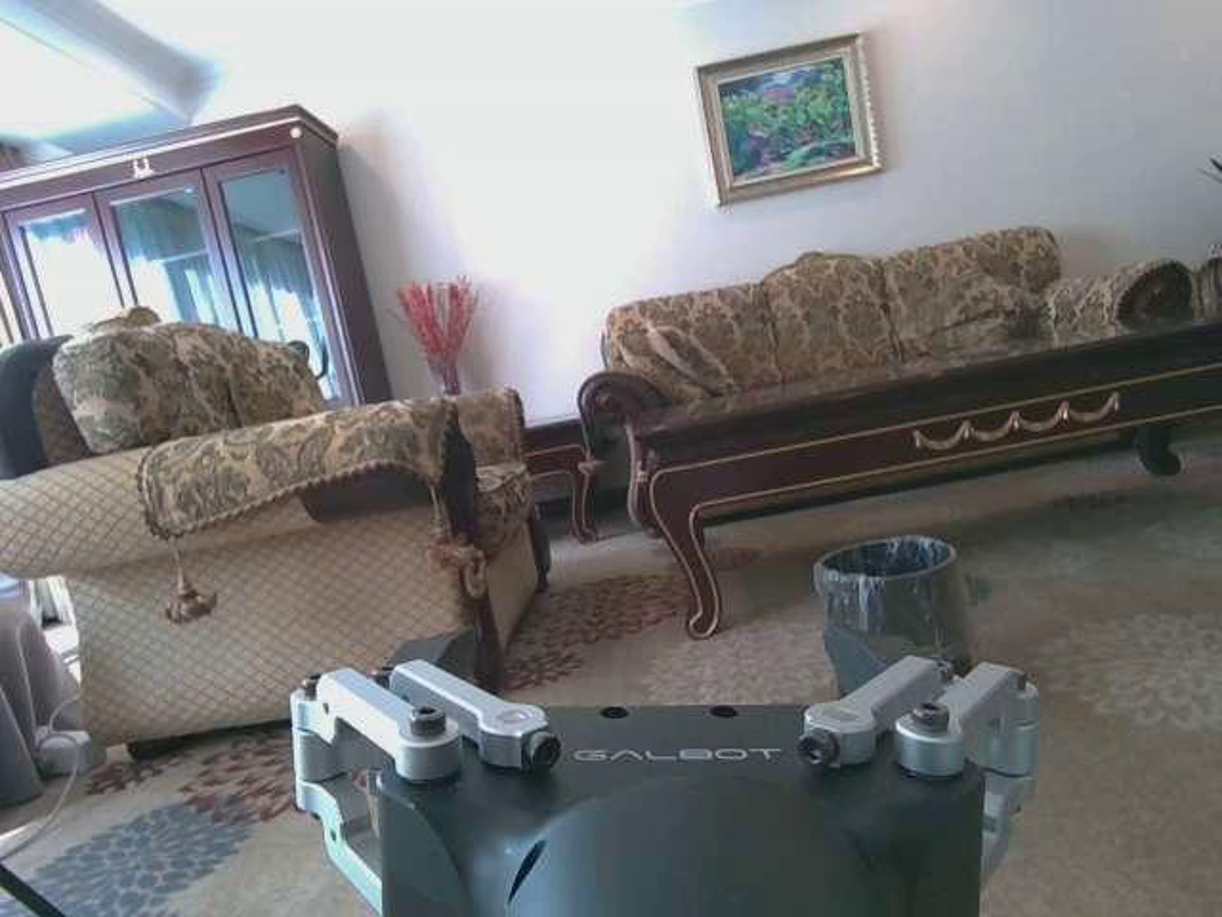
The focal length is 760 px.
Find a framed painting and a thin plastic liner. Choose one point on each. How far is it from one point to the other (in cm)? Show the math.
Framed painting: pixel (787, 109), depth ≈ 354.8 cm
Thin plastic liner: pixel (892, 591), depth ≈ 111.8 cm
Offset across the image ≈ 192.9 cm
Depth offset = 354.8 − 111.8 = 243.0 cm
Distance = √(offset across the image² + depth offset²) = √(192.9² + 243.0²) = 310.3 cm
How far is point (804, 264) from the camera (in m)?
3.467
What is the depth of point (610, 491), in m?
3.682
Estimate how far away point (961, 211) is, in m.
3.565
